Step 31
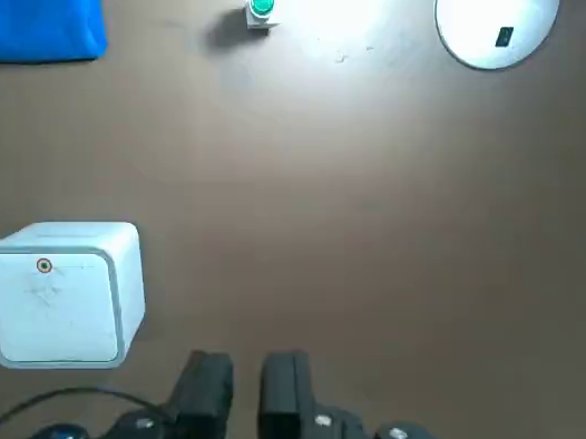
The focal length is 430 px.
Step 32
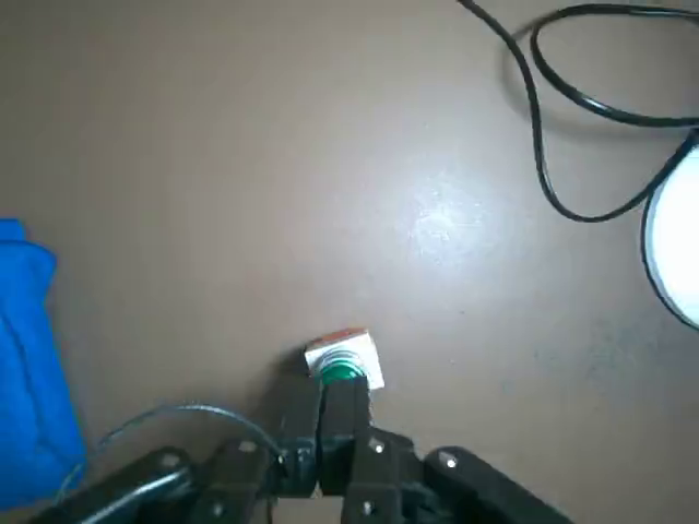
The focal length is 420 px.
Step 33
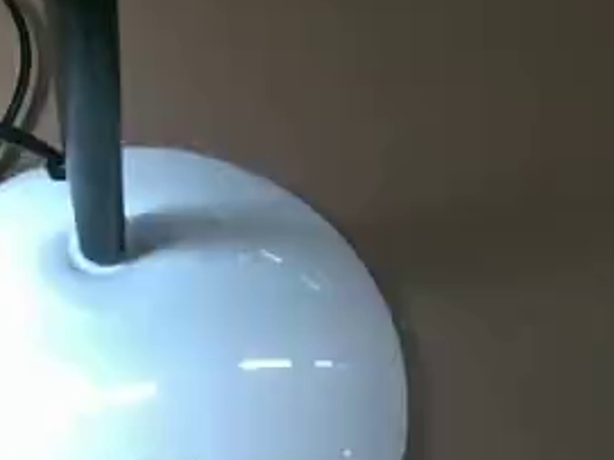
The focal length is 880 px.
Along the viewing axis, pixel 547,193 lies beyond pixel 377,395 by 0.045 meters.
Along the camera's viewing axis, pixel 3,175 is 0.248 meters out.
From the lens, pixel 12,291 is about 0.217 meters away.
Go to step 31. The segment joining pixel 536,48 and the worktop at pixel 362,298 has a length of 0.378 meters.
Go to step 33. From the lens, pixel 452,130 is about 0.278 meters away.
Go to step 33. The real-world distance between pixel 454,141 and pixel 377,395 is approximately 0.088 meters.
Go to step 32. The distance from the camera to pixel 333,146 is 0.269 meters.
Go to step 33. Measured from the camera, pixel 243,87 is 0.274 meters away.
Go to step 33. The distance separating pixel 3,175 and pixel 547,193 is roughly 0.161 meters.
